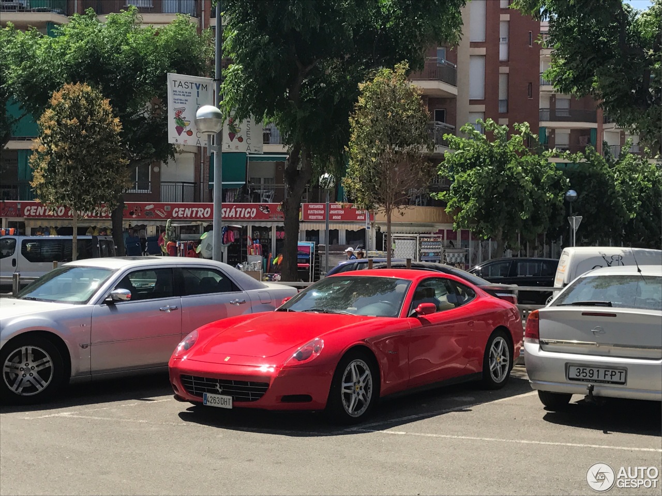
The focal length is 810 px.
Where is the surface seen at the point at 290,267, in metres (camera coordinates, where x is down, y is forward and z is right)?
(0.51, 20.52, -1.02)

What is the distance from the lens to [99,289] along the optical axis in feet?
29.5

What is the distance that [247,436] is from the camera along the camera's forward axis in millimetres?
6824

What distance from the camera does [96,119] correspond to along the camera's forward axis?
55.9 feet

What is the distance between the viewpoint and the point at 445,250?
33031 millimetres

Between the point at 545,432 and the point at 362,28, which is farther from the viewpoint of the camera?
the point at 362,28

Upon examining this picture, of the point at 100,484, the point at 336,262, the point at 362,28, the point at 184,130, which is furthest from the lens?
the point at 336,262

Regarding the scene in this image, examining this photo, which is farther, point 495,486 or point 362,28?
point 362,28

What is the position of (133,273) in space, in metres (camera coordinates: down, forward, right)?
(0.29, 9.31, -2.28)

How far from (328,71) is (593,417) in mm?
14198

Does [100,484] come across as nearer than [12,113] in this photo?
Yes

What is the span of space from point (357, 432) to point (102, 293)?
3523 millimetres

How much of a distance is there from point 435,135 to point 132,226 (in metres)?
15.0

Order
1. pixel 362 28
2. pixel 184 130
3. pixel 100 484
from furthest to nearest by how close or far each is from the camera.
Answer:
pixel 362 28
pixel 184 130
pixel 100 484

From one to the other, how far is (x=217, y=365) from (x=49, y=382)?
213cm

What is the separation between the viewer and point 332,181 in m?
26.0

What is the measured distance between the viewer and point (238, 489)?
17.4 ft

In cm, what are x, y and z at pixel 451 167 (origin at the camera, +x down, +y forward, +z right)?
(-332, 3319, 494)

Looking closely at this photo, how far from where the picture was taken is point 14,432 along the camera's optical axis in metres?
6.88

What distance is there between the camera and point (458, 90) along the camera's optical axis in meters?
41.8

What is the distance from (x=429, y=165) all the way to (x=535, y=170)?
1810 centimetres

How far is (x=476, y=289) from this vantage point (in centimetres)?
958

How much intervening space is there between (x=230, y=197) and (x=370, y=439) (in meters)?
34.5
